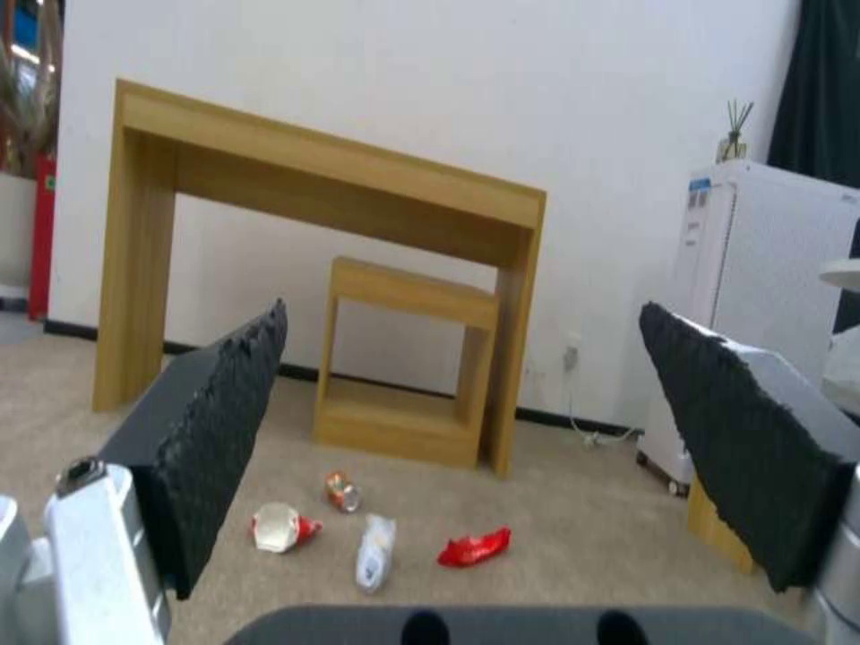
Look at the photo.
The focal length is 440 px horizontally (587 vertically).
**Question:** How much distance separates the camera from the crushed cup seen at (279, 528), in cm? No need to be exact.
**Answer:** 97 centimeters

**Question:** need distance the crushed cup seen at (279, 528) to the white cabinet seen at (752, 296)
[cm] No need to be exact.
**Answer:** 174 centimeters

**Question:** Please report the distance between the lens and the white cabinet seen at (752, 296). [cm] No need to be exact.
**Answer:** 163 centimeters

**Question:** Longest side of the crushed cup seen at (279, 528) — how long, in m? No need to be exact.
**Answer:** 0.12 meters

